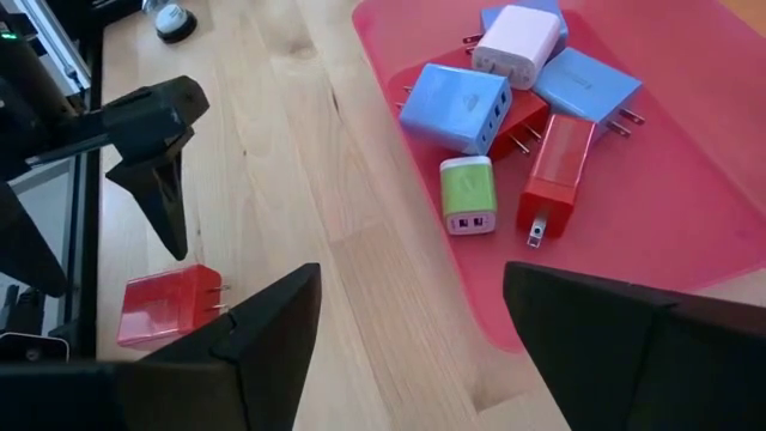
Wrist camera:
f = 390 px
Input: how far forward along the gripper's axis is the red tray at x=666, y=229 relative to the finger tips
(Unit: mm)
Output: 113 mm.
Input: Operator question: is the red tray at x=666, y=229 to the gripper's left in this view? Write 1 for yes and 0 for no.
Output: 0
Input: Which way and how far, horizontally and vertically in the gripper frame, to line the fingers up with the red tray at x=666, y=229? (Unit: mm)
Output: 156 mm to the right and 32 mm down.
